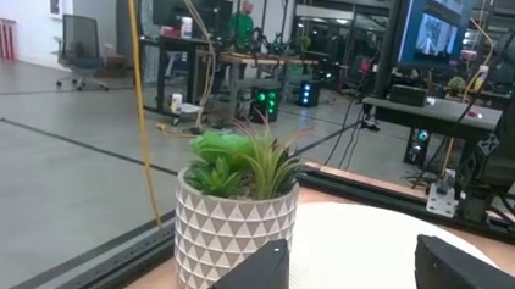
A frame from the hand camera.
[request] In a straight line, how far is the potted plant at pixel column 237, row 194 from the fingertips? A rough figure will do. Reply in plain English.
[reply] It measures 312 mm.
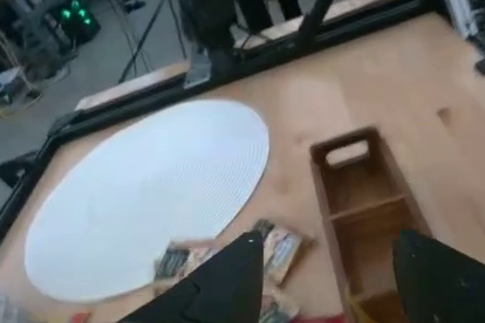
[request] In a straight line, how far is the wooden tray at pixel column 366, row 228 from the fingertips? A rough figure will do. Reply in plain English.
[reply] It measures 235 mm.
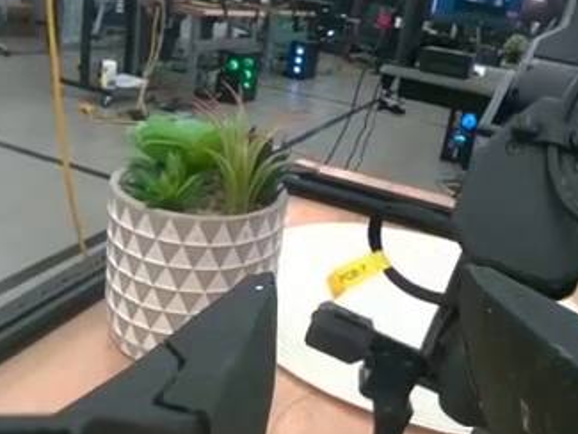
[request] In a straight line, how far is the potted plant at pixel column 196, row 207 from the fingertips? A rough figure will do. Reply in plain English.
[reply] It measures 312 mm.
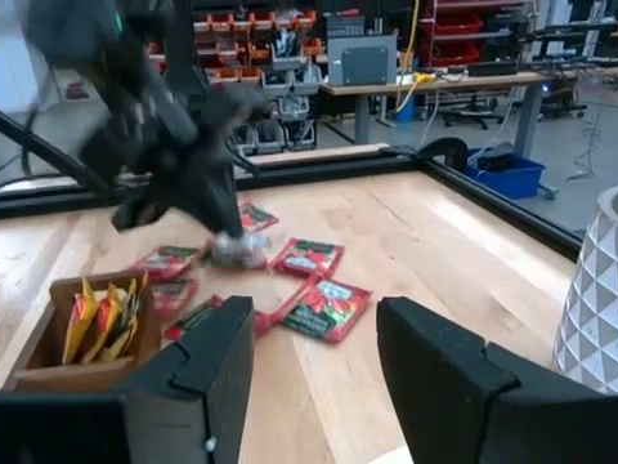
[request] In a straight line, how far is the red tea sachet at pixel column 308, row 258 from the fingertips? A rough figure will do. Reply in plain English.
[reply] It measures 339 mm.
